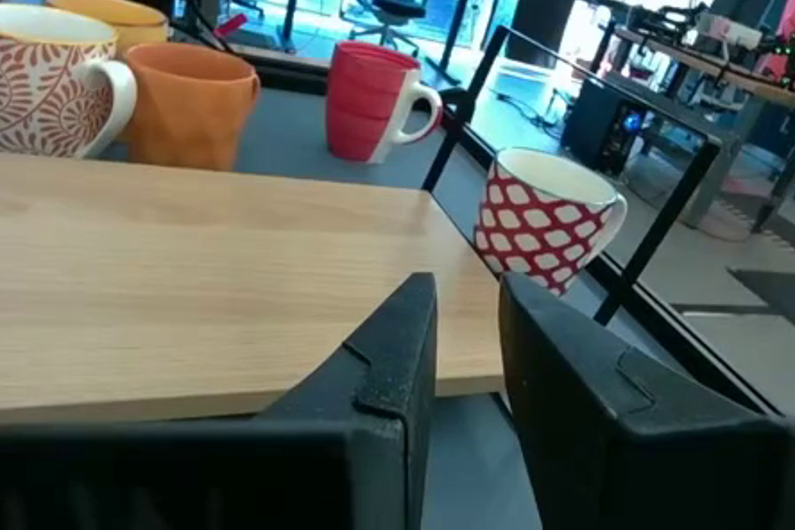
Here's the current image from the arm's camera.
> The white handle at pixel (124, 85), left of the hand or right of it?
left
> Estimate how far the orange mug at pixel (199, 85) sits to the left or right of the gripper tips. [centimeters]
15.6 cm left
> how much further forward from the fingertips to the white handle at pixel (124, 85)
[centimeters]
26.6 cm
